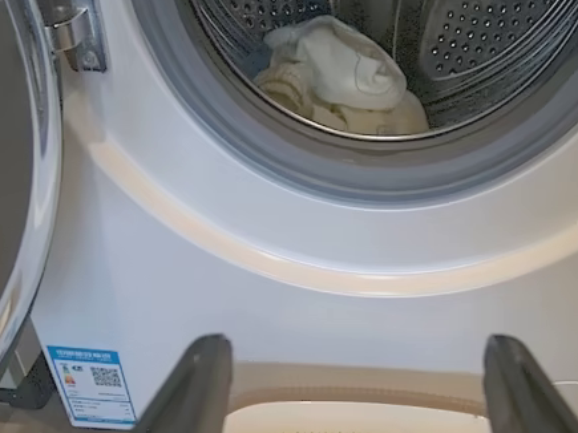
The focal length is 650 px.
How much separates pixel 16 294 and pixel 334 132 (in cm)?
29.5

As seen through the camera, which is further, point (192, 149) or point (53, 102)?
point (192, 149)

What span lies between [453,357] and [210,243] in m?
0.228

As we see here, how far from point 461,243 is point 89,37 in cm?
29.9

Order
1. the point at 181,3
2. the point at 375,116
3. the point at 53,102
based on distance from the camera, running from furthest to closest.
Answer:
the point at 375,116 > the point at 181,3 > the point at 53,102

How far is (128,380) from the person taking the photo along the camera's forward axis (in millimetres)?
626

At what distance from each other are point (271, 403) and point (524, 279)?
23.3 cm

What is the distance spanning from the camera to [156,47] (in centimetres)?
43.9

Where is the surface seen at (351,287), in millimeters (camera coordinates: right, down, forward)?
(50, 58, 519)

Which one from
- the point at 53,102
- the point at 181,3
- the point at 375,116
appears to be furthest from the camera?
the point at 375,116

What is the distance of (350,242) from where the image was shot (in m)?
0.509

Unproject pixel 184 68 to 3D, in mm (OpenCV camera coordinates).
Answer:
(-68, -97, 446)

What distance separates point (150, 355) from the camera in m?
0.596

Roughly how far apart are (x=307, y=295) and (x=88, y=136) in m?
0.202

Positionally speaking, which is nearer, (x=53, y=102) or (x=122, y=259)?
(x=53, y=102)

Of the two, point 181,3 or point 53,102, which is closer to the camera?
point 53,102

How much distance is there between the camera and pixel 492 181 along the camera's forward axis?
0.465 metres

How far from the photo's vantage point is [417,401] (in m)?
0.534

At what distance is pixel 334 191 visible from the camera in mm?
485

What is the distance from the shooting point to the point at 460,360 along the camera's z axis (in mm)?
545

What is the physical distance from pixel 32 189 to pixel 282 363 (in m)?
0.325

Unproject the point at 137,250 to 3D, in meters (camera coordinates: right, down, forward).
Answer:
(-0.117, 0.028, 0.522)

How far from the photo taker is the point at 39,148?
0.302 m
